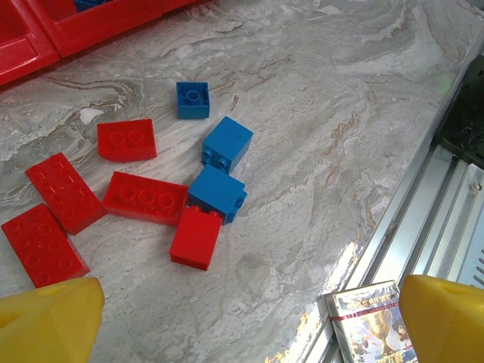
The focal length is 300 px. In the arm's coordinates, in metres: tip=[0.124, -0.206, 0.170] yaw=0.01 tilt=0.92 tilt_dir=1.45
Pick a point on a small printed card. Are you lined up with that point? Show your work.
Small printed card: at (371, 321)
Going straight down, the gripper lands at: (216, 316)
Error right in the picture ≈ 0.122 m
Error up in the picture ≈ -0.003 m
Picture right, in the arm's axes = (cos(yaw), sin(yaw)) = (cos(0.01), sin(0.01)) = (1.000, 0.010)
Picture up, in the arm's axes = (-sin(yaw), cos(yaw)) = (-0.010, 1.000)
Move = error right × picture right + error up × picture up = 0.122 × (1.000, 0.010) + (-0.003) × (-0.010, 1.000) = (0.122, -0.002) m
Goal = tip + move = (0.124, -0.206) + (0.122, -0.002) = (0.246, -0.208) m
Distance to move = √(0.122² + (-0.002)²) = 0.122 m
Lined up (within 0.02 m)? 0.122 ≥ 0.02, so no
